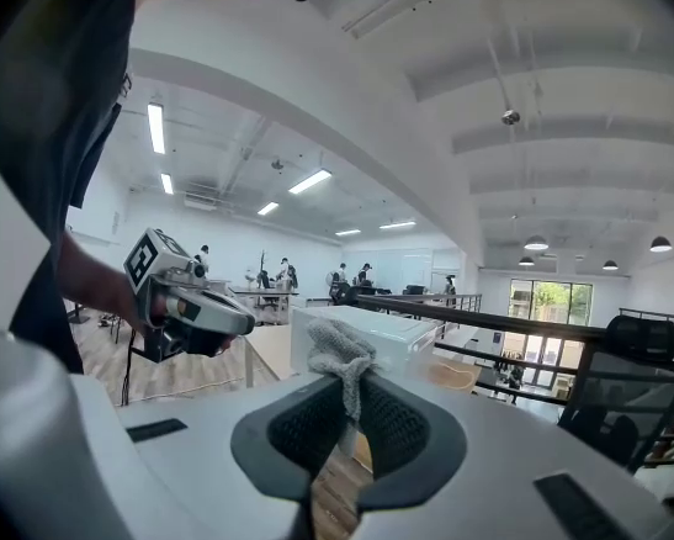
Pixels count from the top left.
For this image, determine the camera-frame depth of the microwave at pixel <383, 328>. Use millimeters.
516 millimeters
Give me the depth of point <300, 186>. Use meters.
3.491 meters
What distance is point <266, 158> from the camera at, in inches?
147.8 inches
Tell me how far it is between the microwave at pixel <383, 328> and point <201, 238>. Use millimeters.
6252 millimeters
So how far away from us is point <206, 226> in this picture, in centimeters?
508.1 centimeters
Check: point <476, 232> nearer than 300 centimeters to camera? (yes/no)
no
